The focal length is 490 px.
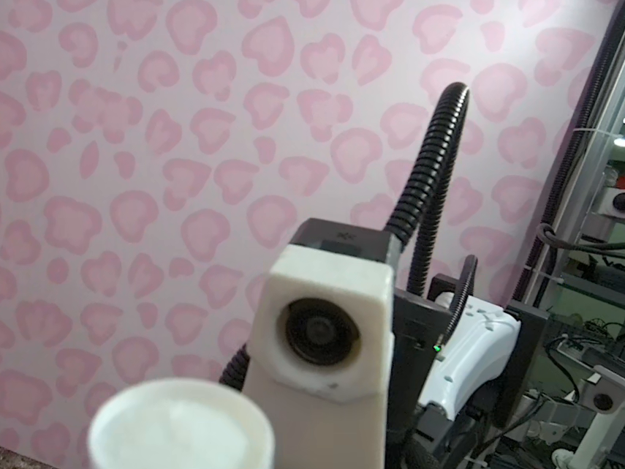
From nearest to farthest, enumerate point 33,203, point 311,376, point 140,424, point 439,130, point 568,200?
point 140,424, point 311,376, point 439,130, point 33,203, point 568,200

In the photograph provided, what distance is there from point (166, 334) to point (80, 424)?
18.8cm

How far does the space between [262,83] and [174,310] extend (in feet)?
1.09

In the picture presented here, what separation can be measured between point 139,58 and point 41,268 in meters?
0.32

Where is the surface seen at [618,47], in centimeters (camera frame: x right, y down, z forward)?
(37.0, -22.1, 77.0)

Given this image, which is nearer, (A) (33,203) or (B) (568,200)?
(A) (33,203)

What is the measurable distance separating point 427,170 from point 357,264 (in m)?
0.06

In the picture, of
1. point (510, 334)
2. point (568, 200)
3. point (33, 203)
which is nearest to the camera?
point (510, 334)

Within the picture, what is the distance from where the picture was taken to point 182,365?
0.71 meters

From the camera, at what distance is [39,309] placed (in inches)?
25.83

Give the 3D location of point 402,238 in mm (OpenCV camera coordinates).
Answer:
(25, 1, 168)

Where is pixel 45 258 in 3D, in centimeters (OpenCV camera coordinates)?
(-39.2, 3.3, 65.3)

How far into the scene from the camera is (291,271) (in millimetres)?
140

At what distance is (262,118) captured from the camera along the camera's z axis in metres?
0.72

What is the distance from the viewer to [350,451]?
0.15 m

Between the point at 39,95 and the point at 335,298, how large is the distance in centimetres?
66.6

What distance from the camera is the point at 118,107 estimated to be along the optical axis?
665mm

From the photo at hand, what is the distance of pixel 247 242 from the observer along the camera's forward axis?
72.5 cm

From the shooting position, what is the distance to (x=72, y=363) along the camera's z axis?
67.4cm

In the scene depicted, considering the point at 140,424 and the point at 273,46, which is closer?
the point at 140,424

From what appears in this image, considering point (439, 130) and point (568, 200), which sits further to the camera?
point (568, 200)

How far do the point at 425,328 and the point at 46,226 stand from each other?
609mm

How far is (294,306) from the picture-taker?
14.3 cm
